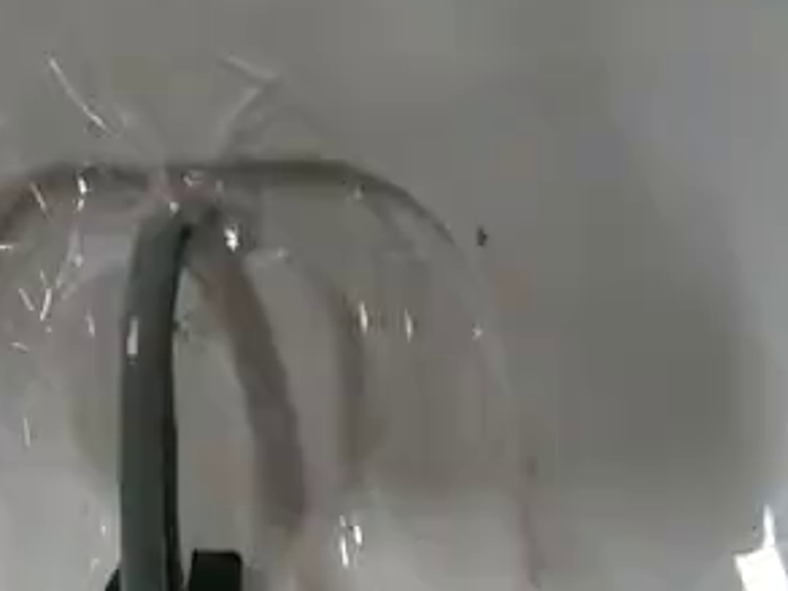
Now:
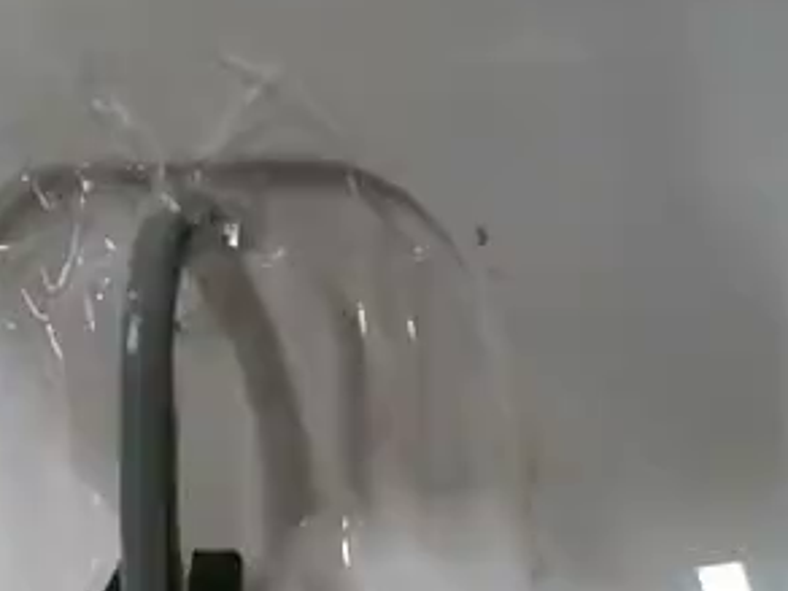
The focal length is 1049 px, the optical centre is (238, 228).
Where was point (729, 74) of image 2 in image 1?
[671, 267]
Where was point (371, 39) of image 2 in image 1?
[338, 234]
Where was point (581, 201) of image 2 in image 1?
[540, 381]
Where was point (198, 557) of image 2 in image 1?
on the gripper
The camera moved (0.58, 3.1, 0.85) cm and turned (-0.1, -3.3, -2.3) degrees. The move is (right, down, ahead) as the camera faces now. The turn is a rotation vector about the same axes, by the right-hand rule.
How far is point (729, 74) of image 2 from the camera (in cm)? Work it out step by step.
Match in image 1: (671, 267)
Lens distortion: small
With the camera's turn undone = (671, 267) rotated by (0.1, 3.3, 2.3) degrees = (742, 285)
Disparity in y = 285 - 74 = 211 px
Pixels from centre = 285 - 228 = 57 px
Depth = (focal length * move down - pixels from centre * move ahead) / disparity = (1049 * 3.1 - 57 * 0.85) / 211 = (3251.9 - 48.45) / 211 = 3203.45 / 211 = 15.2 cm
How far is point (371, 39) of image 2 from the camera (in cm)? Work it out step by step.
Match in image 1: (338, 234)
Lens distortion: small
With the camera's turn undone = (338, 234) rotated by (0.1, 3.3, 2.3) degrees = (399, 237)
Disparity in y = 237 - 39 = 198 px
Pixels from centre = 237 - 228 = 9 px
Depth = (focal length * move down - pixels from centre * move ahead) / disparity = (1049 * 3.1 - 9 * 0.85) / 198 = (3251.9 - 7.65) / 198 = 3244.25 / 198 = 16.4 cm
